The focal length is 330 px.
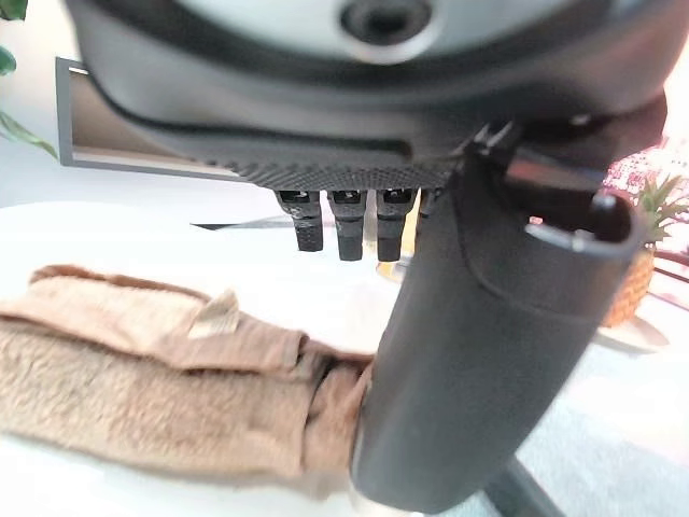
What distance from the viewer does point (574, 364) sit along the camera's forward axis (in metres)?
0.060

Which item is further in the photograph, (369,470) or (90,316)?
(90,316)

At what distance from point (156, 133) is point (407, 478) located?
9.3 centimetres

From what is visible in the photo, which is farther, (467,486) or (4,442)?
(4,442)

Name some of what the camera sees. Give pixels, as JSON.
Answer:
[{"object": "cloth", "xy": [152, 377]}]

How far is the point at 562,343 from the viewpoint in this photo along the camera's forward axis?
0.182 feet

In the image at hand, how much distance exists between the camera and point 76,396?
119mm

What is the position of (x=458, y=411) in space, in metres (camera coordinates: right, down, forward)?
(0.019, 0.028, 0.066)

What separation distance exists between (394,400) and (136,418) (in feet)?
0.342

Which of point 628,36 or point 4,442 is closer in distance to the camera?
point 628,36

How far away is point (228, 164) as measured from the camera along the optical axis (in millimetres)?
69

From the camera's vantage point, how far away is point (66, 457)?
122mm

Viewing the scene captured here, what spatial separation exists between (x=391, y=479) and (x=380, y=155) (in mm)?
77

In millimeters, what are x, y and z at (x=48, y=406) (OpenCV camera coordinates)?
(-113, 49, 118)

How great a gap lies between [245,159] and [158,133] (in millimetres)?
16

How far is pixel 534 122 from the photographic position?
54 millimetres

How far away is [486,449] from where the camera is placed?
0.226ft

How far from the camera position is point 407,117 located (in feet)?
0.180
